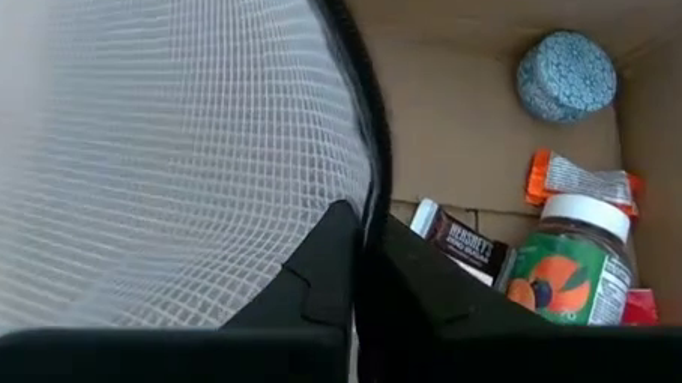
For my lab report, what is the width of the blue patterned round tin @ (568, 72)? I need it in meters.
0.064

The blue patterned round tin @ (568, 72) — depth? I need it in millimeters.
337

